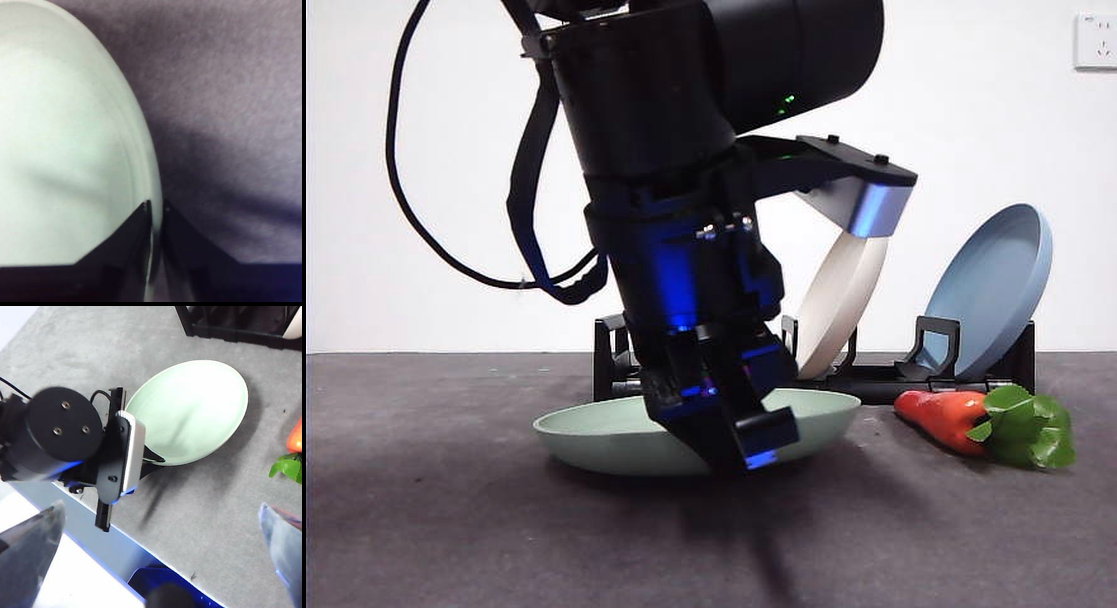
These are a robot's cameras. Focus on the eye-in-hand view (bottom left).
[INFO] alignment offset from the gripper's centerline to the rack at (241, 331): 12.2 cm to the right, 9.3 cm up
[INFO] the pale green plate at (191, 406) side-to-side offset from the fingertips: 4.3 cm to the right
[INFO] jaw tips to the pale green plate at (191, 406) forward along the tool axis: 33.2 cm
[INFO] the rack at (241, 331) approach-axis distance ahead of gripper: 37.7 cm
